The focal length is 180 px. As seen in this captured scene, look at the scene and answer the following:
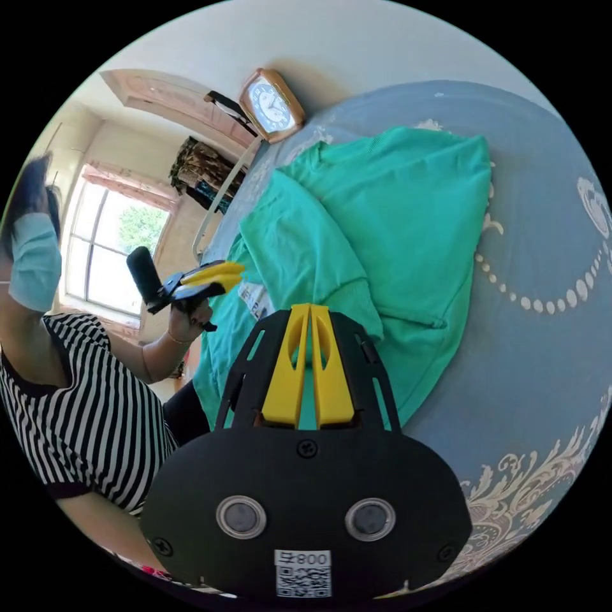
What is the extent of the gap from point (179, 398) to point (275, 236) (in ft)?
1.687

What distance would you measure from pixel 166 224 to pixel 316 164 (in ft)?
9.673

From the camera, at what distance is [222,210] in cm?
200.8

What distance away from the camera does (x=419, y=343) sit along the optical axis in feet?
0.413

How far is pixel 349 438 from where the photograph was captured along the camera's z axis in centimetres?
4.7

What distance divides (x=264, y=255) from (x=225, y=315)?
0.189m

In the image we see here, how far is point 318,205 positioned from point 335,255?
0.109 meters

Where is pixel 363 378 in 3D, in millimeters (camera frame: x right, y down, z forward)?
(23, 29, 71)

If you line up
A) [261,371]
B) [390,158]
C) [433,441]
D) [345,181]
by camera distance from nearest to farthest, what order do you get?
[261,371] < [433,441] < [390,158] < [345,181]

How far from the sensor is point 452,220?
12.1 cm

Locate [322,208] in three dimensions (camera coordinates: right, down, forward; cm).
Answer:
(2.0, -15.0, 23.7)

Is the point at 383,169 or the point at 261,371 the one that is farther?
the point at 383,169

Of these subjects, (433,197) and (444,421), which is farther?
(433,197)

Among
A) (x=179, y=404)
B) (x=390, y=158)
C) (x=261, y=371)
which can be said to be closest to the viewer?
(x=261, y=371)

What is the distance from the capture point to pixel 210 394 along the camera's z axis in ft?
1.161

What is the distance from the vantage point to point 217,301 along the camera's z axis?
18.82 inches

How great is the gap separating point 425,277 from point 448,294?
0.081ft

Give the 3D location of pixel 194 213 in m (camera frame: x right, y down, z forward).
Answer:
(-1.721, -1.458, 2.148)

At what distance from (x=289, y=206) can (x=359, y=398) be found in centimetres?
35.2

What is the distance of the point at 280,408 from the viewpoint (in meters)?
0.060

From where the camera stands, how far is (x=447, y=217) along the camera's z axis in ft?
0.410

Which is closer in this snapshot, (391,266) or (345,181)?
(391,266)

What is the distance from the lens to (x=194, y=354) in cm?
234.2
